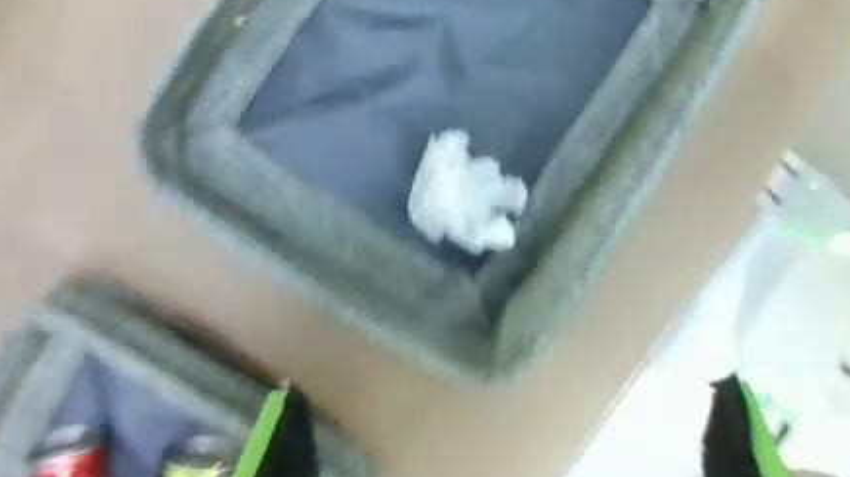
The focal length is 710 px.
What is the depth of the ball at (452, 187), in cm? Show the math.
Physical size ≈ 6.5 cm
Edge pixels: (414, 176), (524, 209)
Size in the image = √((524 − 414)² + (209 − 176)²) = 115 px
Depth = focal length × physical size / size in the image = 710 × 6.5 / 115 = 40.1 cm
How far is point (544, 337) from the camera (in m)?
0.340
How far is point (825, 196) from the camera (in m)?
0.589
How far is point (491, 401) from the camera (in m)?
0.421
